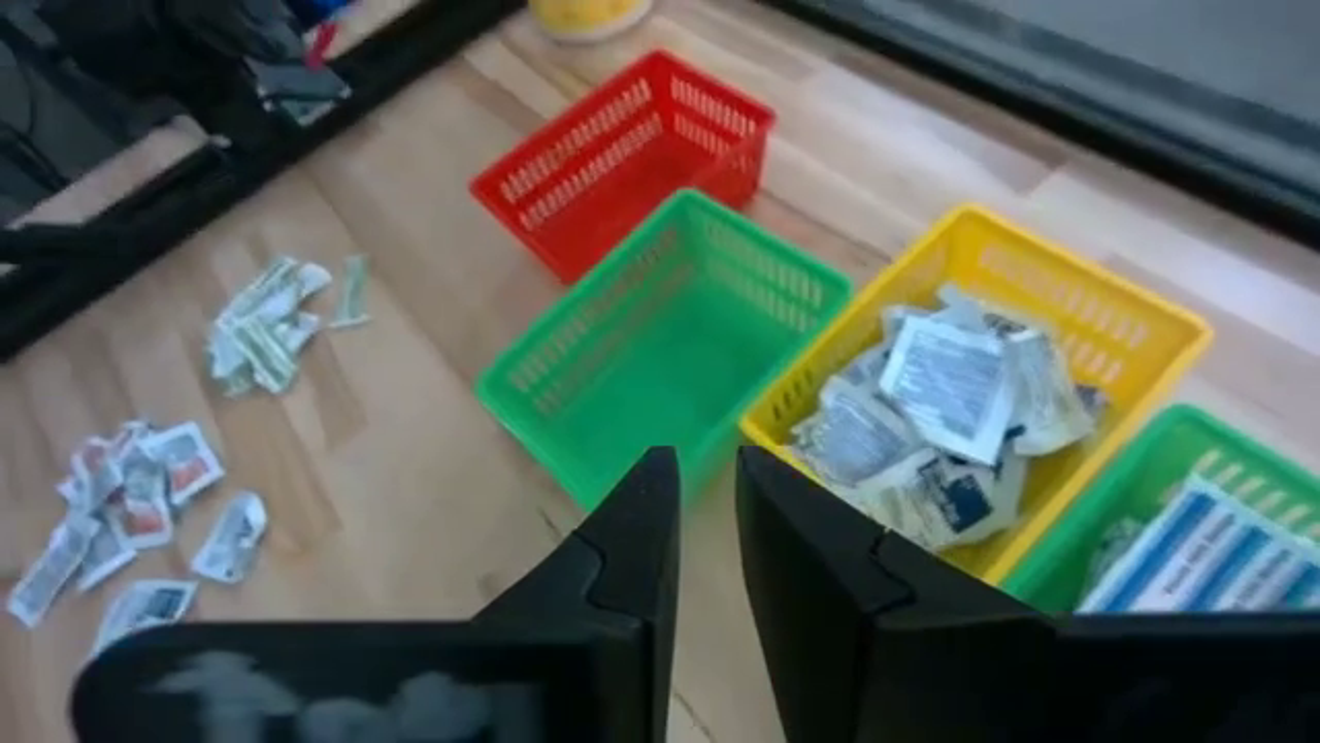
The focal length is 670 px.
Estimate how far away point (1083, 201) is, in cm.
36.2
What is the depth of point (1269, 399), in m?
0.289
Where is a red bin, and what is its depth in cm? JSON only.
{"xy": [667, 133], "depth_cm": 45.7}
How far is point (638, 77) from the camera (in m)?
0.428
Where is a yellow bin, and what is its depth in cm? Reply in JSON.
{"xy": [1135, 339], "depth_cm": 27.8}
